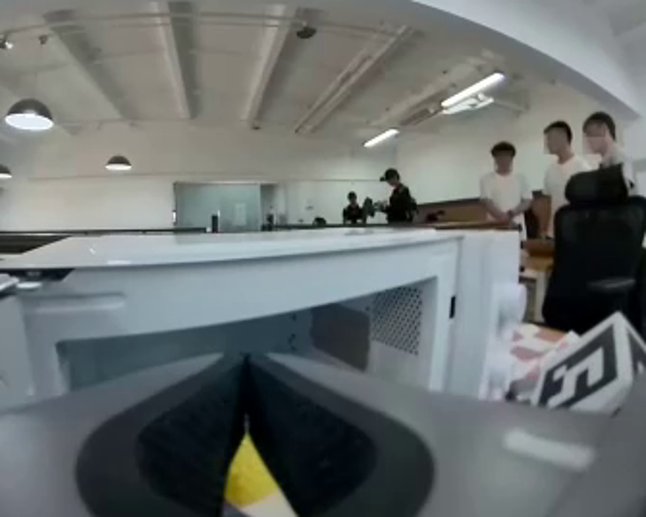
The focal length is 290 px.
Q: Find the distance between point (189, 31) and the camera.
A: 261 cm.
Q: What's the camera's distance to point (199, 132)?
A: 428 cm.
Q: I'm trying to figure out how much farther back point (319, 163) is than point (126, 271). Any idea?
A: 501 cm.
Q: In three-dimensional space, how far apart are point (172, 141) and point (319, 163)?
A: 263 cm.
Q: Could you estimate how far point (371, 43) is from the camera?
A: 329 cm.
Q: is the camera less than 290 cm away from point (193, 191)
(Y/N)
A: N.
